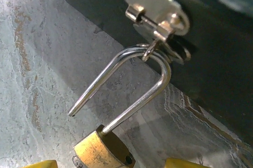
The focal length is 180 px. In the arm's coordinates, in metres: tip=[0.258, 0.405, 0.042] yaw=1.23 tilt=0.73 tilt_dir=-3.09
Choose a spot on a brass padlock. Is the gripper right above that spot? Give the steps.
Brass padlock: at (102, 155)
Going straight down, the gripper lands at: (112, 167)
Error right in the picture ≈ -0.005 m
Error up in the picture ≈ 0.007 m
Picture right, in the arm's axes = (cos(yaw), sin(yaw)) = (cos(1.23), sin(1.23)) = (0.334, 0.942)
Picture up, in the arm's axes = (-sin(yaw), cos(yaw)) = (-0.942, 0.334)
Move = error right · picture right + error up · picture up = -0.005 · (0.334, 0.942) + 0.007 · (-0.942, 0.334) = (-0.008, -0.002) m
Target = tip + move = (0.258, 0.405) + (-0.008, -0.002) = (0.250, 0.403) m
Length of the move = √((-0.008)² + (-0.002)²) = 0.008 m
Lined up (within 0.02 m)? 0.008 < 0.02, so yes
